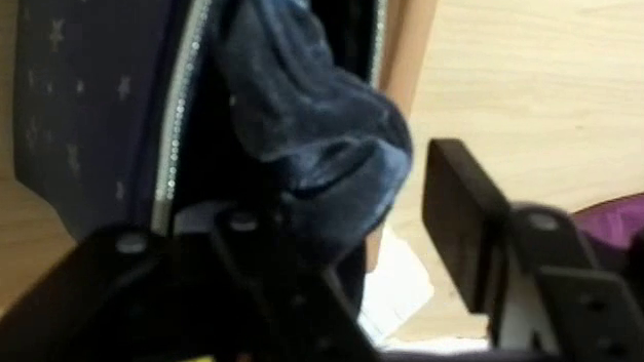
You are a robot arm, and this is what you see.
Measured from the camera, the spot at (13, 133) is 24.2 cm away.
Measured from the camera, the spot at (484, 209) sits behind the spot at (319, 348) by 5.0 cm.
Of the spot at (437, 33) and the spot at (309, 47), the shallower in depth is the spot at (309, 47).
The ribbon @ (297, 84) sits 13.1 cm from the camera.
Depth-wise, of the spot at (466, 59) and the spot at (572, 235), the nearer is the spot at (572, 235).
